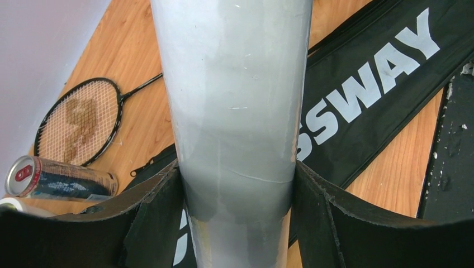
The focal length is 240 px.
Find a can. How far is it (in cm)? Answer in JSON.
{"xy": [42, 178], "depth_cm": 30.1}
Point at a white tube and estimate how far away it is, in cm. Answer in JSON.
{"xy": [232, 42], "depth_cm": 7.7}
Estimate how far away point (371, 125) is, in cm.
28.7
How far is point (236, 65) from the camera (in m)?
0.080
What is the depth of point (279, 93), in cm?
8.8
